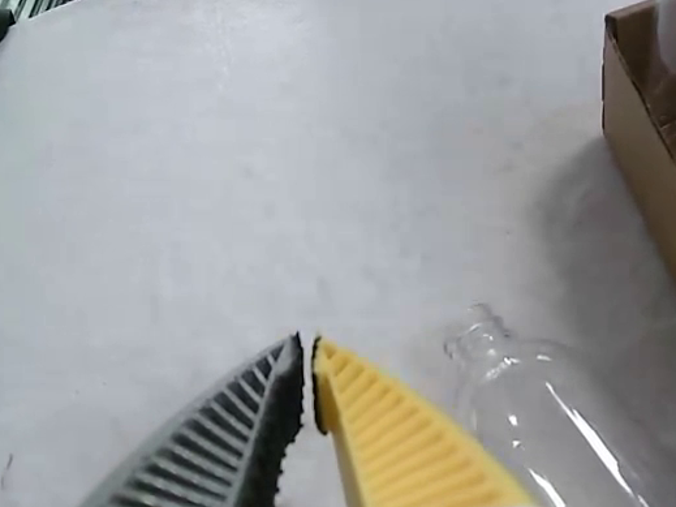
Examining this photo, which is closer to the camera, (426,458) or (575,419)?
(426,458)

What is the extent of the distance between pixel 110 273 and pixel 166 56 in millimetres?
161

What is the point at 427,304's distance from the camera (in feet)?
0.690

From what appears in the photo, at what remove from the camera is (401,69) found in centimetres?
28.5

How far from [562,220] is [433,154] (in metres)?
0.063

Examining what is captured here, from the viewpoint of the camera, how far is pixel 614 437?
0.165m

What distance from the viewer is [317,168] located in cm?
26.9

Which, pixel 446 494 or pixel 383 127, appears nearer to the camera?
pixel 446 494

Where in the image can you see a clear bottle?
(546,439)

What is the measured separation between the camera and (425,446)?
0.101m

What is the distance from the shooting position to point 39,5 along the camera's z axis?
1.215m

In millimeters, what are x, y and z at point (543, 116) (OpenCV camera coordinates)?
(84, -56, 239)

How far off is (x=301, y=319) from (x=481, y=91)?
0.421 ft

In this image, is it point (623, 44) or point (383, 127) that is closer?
point (623, 44)

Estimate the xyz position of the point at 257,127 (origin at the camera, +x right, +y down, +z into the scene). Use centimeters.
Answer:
(-4.2, -6.5, 30.1)

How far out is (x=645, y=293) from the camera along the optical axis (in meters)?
0.186

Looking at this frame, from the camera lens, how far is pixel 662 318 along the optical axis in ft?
0.591

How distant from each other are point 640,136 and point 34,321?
0.265 m
